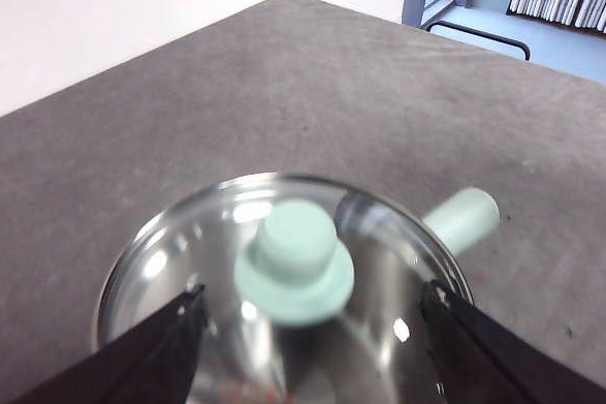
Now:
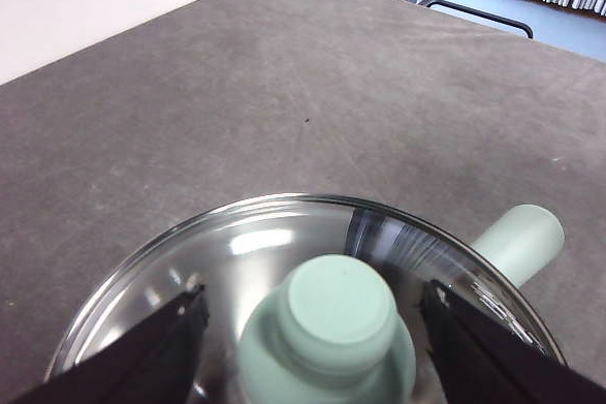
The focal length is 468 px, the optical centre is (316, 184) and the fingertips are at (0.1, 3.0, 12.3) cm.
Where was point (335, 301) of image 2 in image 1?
[294, 226]
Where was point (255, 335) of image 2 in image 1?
[245, 258]
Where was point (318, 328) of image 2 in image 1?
[283, 240]
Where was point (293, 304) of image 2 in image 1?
[267, 228]
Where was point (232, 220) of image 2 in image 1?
[231, 195]
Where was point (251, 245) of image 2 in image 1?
[247, 213]
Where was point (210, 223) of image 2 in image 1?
[211, 196]
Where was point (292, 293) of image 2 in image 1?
[267, 222]
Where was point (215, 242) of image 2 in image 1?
[215, 212]
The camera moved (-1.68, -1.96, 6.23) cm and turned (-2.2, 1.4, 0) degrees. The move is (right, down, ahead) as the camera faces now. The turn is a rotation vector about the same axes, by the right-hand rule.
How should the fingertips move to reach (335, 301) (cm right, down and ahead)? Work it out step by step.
Same point in image 1: (294, 226)
Lens distortion: small
Corrected for the turn = (294, 226) rotated by (2.2, -1.4, 0) degrees = (283, 208)
Disparity in y = 208 - 301 = -93 px
Pixels from centre = 208 - 184 = 24 px
Depth = (focal length · move down - pixels from centre · move ahead) / disparity = (468 · (-1.96) - 24 · 6.23) / (-93) = (-917.28 - 149.52) / (-93) = -1066.8 / (-93) = 11.5 cm
Right of the camera = (x - centre x) · depth / focal length = (335 - 316) · 11.5 / 468 = 0.5 cm
Down from the camera = (y - centre y) · depth / focal length = (301 - 184) · 11.5 / 468 = 2.9 cm
From the fingertips = (right, down, depth) - fingertips = (0.5, 2.9, 11.5) - (0.1, 3.0, 12.3) = (0.4, -0.1, -0.8) cm
Between the fingers? yes
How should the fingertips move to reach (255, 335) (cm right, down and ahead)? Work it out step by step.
Same point in image 1: (245, 258)
Lens distortion: small
Corrected for the turn = (245, 258) rotated by (2.2, -1.4, 0) degrees = (234, 240)
Disparity in y = 240 - 335 = -95 px
Pixels from centre = 240 - 184 = 56 px
Depth = (focal length · move down - pixels from centre · move ahead) / disparity = (468 · (-1.96) - 56 · 6.23) / (-95) = (-917.28 - 348.88) / (-95) = -1266.16 / (-95) = 13.3 cm
Right of the camera = (x - centre x) · depth / focal length = (255 - 316) · 13.3 / 468 = -1.7 cm
Down from the camera = (y - centre y) · depth / focal length = (335 - 184) · 13.3 / 468 = 4.3 cm
From the fingertips = (right, down, depth) - fingertips = (-1.7, 4.3, 13.3) - (0.1, 3.0, 12.3) = (-1.8, 1.3, 1.0) cm
Between the fingers? maybe
